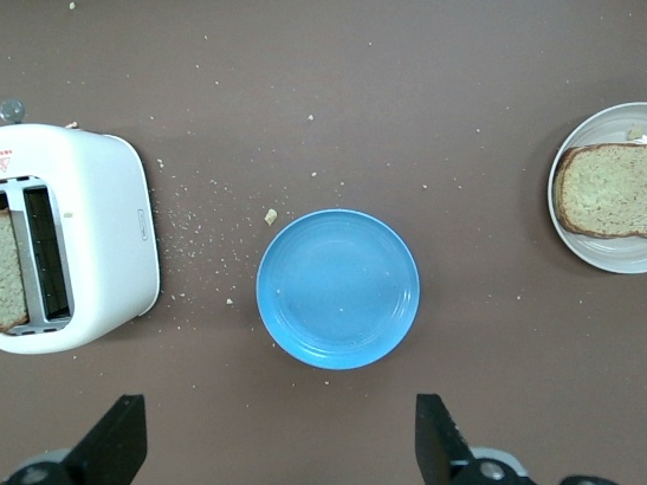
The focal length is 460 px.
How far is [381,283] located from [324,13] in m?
0.33

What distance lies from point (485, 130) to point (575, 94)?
0.11 m

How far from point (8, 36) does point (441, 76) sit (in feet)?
1.78

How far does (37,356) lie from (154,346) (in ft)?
0.54

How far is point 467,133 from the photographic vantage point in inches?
21.79

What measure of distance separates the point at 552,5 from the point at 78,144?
1.800ft

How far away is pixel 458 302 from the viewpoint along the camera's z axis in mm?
577

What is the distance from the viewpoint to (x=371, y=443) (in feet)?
1.98

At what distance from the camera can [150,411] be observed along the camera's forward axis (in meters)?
0.61

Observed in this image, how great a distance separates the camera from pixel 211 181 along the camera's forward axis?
0.57 m

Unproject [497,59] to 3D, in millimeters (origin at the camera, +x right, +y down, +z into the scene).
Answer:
(207, -218, 542)

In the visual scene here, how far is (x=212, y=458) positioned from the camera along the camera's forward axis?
613 mm

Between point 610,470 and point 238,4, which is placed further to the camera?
point 610,470

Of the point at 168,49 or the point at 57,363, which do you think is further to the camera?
the point at 57,363

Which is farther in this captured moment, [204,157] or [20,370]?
[20,370]

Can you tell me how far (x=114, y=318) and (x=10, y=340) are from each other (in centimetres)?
9.4

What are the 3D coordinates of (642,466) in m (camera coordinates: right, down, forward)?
(0.403, 0.283, 0.593)

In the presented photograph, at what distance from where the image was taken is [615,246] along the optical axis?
55.3cm

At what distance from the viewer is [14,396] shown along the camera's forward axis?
61.3 centimetres

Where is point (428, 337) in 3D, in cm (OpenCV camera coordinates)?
(13.2, 12.0, 58.4)

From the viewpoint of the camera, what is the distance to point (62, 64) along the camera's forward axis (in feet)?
1.83
